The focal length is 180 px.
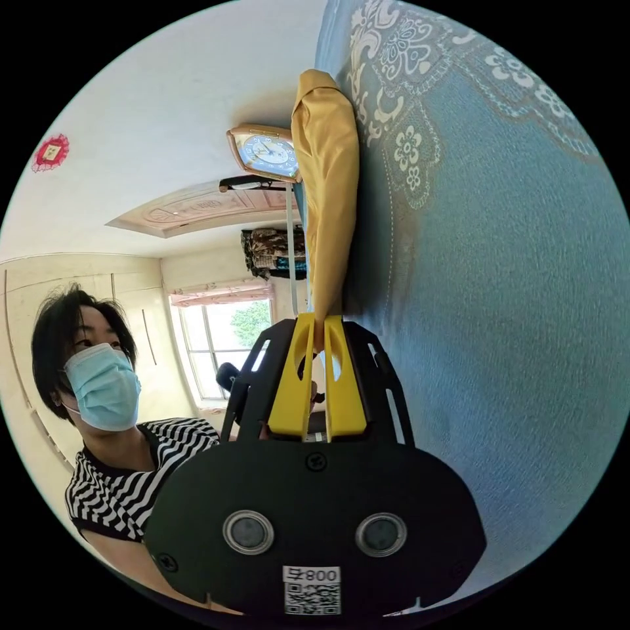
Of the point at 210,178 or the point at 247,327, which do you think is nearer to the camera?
the point at 210,178

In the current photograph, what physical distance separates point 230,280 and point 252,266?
3.403 ft

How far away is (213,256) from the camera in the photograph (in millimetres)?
3223

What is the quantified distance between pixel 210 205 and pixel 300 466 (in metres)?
2.379

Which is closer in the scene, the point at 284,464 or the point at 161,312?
the point at 284,464

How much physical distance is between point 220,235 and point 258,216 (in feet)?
2.756

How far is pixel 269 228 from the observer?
8.237 feet

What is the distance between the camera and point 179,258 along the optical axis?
10.232 feet

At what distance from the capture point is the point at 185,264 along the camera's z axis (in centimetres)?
318.9

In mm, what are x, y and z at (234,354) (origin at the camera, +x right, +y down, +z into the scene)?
(-2070, 815, 4231)

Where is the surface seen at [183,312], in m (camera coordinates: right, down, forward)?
(-3.216, -0.215, 3.690)

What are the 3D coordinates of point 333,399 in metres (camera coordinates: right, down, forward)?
(0.006, 0.032, 0.070)

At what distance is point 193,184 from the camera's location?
1.028 meters

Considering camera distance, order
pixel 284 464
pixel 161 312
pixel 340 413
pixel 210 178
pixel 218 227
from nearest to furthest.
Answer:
pixel 284 464 < pixel 340 413 < pixel 210 178 < pixel 218 227 < pixel 161 312

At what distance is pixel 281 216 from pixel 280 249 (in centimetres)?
46.7

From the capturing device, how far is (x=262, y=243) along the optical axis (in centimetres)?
247.8

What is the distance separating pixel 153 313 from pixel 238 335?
2058mm

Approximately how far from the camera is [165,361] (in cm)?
339.5

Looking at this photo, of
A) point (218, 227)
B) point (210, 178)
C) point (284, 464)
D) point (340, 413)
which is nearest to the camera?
point (284, 464)

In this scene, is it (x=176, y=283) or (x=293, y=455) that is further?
(x=176, y=283)

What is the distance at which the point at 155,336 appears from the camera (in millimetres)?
3088

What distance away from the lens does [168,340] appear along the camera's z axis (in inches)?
138.91

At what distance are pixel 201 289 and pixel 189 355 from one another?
6.262 feet
